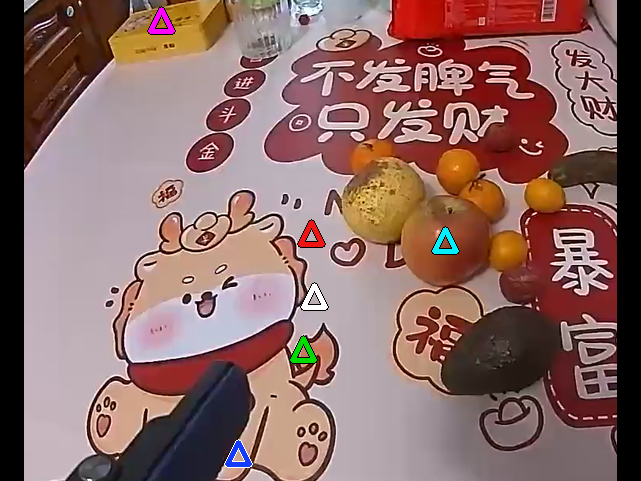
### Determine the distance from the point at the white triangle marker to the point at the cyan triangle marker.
~11.6 centimetres.

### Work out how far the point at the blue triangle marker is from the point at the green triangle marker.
~9.4 centimetres.

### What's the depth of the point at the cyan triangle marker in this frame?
~34.1 centimetres.

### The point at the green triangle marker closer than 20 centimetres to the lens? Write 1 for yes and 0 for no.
0

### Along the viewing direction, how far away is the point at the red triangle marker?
~43.2 centimetres.

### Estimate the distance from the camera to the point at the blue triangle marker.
~32.0 centimetres.

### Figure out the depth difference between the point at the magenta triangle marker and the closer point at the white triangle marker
~31.5 centimetres.

